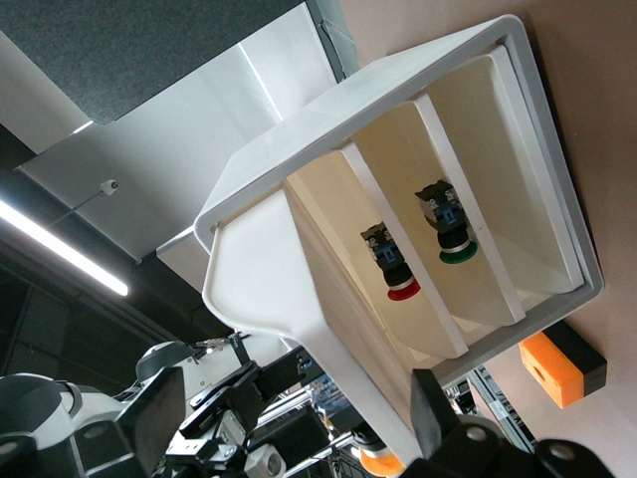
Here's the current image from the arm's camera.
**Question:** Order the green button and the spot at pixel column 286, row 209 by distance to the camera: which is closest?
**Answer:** spot at pixel column 286, row 209

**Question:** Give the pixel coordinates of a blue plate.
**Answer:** not in view

